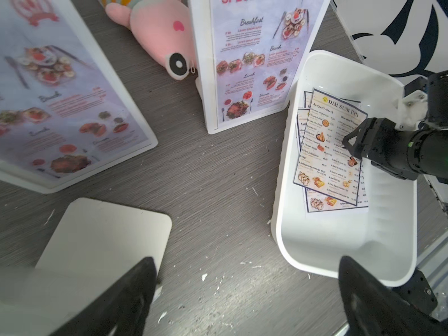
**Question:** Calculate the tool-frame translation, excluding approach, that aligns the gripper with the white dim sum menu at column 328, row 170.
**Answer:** right 17.4 cm / down 10.0 cm

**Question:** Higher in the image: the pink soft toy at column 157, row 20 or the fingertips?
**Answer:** the pink soft toy at column 157, row 20

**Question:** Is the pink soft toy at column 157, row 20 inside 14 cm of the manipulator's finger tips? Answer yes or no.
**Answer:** no

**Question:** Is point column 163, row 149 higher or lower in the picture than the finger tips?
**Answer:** higher

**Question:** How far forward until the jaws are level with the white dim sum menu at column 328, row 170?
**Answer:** 27.1 cm

